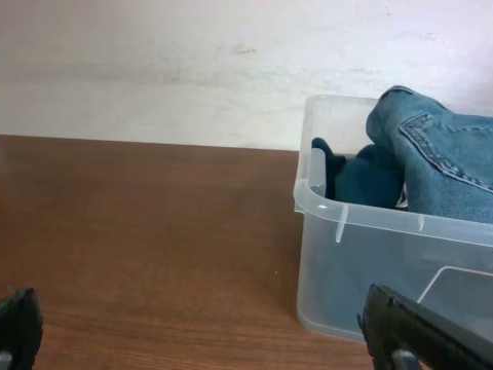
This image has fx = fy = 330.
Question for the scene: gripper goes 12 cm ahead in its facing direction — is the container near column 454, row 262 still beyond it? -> No
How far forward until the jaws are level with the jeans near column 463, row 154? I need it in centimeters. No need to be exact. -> Something like 19 cm.
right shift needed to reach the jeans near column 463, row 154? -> Yes
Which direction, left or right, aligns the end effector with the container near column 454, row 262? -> Right.
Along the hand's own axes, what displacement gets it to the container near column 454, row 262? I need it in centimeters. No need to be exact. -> The gripper should go 15 cm to the right, 6 cm down and 9 cm forward.
